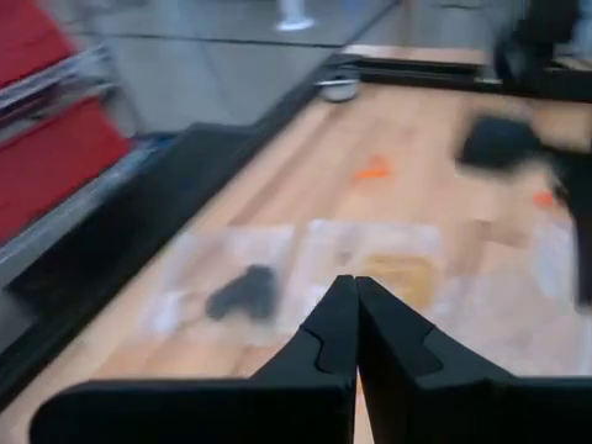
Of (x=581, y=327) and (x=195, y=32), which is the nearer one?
(x=581, y=327)

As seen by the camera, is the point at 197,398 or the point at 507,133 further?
the point at 507,133

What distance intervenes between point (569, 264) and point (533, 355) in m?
0.12

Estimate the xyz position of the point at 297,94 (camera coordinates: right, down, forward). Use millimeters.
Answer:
(4, -233, 733)

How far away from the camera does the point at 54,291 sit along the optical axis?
70.9cm

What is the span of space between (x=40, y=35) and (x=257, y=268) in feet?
3.68

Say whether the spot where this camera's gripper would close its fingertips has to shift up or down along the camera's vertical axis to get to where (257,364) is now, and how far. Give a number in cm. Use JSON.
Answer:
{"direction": "down", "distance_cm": 11.3}

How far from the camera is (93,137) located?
1.35 m

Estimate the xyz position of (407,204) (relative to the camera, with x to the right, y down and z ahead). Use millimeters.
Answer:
(142, -23, 499)

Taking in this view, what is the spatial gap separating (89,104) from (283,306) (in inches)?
48.84

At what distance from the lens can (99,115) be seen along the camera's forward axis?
1367 mm

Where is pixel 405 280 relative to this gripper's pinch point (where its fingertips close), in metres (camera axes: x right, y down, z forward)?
(0.099, 0.041, 0.305)

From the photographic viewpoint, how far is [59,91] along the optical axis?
127.7cm

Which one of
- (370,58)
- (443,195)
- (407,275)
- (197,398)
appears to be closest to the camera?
(197,398)

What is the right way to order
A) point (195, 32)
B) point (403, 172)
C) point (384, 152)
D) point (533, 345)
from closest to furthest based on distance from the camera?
point (533, 345) < point (403, 172) < point (384, 152) < point (195, 32)

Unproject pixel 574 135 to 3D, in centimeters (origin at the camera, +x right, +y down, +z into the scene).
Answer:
(39.4, -12.3, 54.1)

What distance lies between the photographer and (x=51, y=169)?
1252 mm

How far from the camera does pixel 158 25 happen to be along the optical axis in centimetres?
417.8

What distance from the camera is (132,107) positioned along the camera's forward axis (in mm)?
1373

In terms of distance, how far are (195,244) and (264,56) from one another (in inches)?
113.75

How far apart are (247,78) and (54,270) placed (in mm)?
2361

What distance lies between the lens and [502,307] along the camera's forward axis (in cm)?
37.0

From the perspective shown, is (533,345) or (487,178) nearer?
(533,345)

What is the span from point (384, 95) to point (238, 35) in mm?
3218

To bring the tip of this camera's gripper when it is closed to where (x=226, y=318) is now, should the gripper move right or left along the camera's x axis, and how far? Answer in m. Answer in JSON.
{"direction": "left", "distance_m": 0.088}

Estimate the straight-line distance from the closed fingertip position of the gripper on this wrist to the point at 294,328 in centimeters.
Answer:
30.0

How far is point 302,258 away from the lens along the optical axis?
46.1cm
